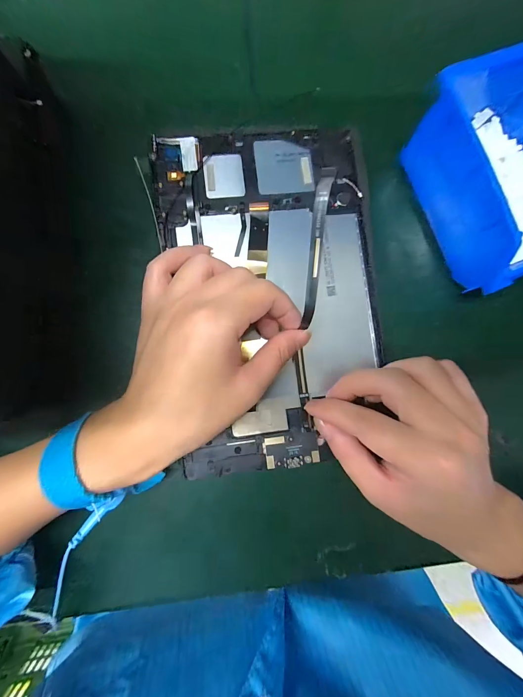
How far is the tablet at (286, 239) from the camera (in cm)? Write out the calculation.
Edge pixels: (251, 129), (284, 468)
True size ~ 24.5 cm
Size in pixels = sqrt((284 - 251)**2 + (468 - 129)**2) = 341 px
Focal length ~ 300 px
Distance = focal length * true size / size in pixels = 300 * 24.5 / 341 = 21.6 cm
